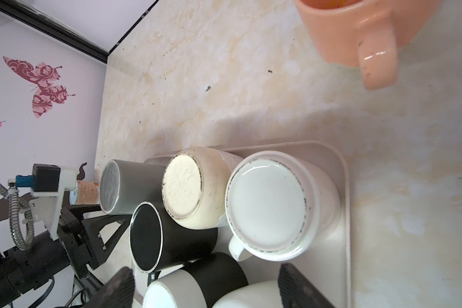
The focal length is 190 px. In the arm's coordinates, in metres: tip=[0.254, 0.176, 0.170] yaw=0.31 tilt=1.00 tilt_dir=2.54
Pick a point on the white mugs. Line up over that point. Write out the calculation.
White mugs: at (266, 206)
Spot straight below the gripper: (270, 255)
Gap right in the image ≈ -0.001 m
Gap up in the image ≈ 0.034 m
Image right, in the arm's axes = (cos(yaw), sin(yaw)) = (cos(0.31), sin(0.31)) = (0.952, 0.305)
Image up, in the arm's axes = (-sin(yaw), cos(yaw)) = (-0.305, 0.952)
Move = gap right * image right + gap up * image up = -0.001 * (0.952, 0.305) + 0.034 * (-0.305, 0.952) = (-0.011, 0.032) m
New position = tip + move = (0.254, 0.176) + (-0.011, 0.032) = (0.243, 0.208) m
Distance to move = sqrt((-0.011)^2 + 0.032^2) = 0.034 m
Lined up before moving (within 0.02 m)? 0.034 >= 0.02, so no
